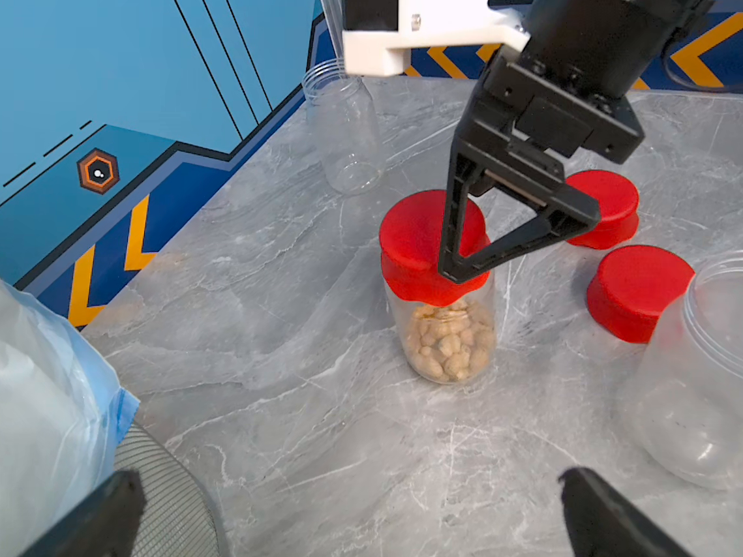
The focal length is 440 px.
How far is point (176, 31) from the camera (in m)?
0.526
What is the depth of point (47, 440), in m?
0.161
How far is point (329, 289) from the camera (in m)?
0.434
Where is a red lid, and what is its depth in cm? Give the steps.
Position in the image: (644, 277)
Edges: (605, 327), (663, 249)
Apparent size = sqrt((663 - 605)^2 + (327 - 249)^2) = 97 px
Actual size: about 7.2 cm
Depth = focal length * actual size / apparent size = 440 * 7.2 / 97 = 32.7 cm
